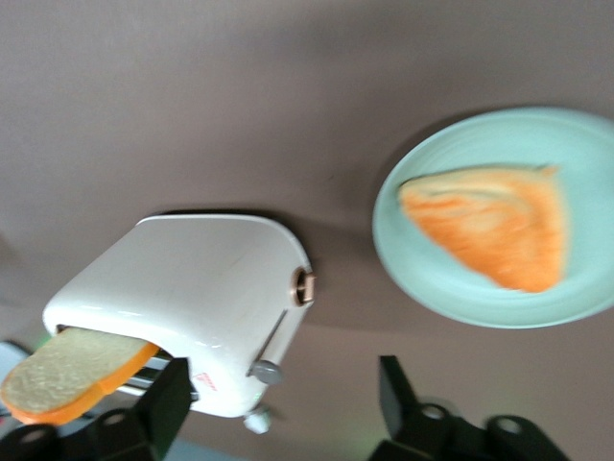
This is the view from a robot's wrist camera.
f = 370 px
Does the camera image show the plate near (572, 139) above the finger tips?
Yes.
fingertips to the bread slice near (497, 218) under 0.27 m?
yes
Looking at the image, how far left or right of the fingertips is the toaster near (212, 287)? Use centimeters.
Relative to the jaws, the side-to-side position of the toaster near (212, 287) is 7.1 cm left.
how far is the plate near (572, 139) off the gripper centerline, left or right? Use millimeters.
Lining my fingers up with the plate near (572, 139) takes a sideways move of 186 mm right.
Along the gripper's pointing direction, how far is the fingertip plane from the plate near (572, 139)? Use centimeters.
Counting only the direction the gripper points, the plate near (572, 139) is ahead of the jaw tips by 10.8 cm.
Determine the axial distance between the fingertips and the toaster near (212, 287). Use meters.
For the fingertips to be even with the toaster near (212, 287), the arm must advance 0.144 m.
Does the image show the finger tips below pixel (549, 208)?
Yes.
